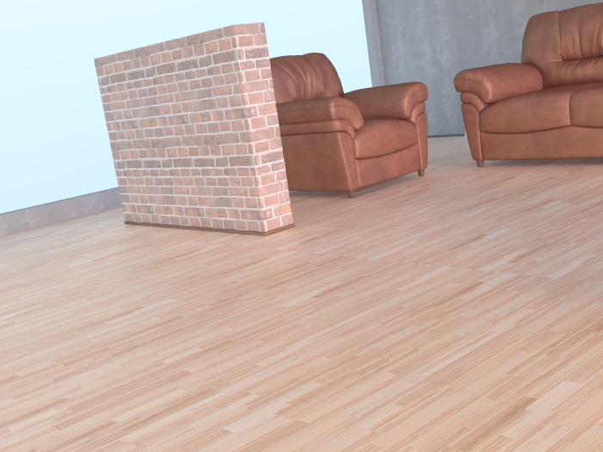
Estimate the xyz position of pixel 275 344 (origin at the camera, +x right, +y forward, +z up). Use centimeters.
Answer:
(-8, 229, -36)

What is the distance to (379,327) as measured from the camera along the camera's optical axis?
7.58ft

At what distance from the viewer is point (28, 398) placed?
83.8 inches

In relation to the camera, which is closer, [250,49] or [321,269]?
[321,269]

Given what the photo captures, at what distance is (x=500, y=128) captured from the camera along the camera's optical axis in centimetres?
498

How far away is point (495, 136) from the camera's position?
504 centimetres

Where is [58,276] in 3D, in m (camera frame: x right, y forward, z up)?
(-1.17, 3.67, -0.24)

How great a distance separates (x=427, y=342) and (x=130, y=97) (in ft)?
9.84

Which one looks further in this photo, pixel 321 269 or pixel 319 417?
pixel 321 269

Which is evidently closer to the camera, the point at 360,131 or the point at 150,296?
the point at 150,296

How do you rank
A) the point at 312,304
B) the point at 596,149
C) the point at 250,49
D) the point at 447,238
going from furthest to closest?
the point at 596,149 → the point at 250,49 → the point at 447,238 → the point at 312,304

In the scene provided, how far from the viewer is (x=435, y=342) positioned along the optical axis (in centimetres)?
212

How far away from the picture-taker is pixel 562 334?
205 cm

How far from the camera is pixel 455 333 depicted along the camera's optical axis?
2.17 meters

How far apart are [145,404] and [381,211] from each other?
93.6 inches

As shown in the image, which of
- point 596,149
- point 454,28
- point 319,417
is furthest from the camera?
point 454,28

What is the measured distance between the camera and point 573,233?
3.10m

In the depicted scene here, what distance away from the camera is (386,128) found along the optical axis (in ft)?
15.9

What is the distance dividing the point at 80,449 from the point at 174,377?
0.42 m

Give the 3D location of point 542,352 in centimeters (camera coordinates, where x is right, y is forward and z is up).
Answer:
(61, 195, -32)

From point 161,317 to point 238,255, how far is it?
34.0 inches

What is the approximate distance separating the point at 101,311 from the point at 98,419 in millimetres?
1052

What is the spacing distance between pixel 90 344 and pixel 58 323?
1.25 feet
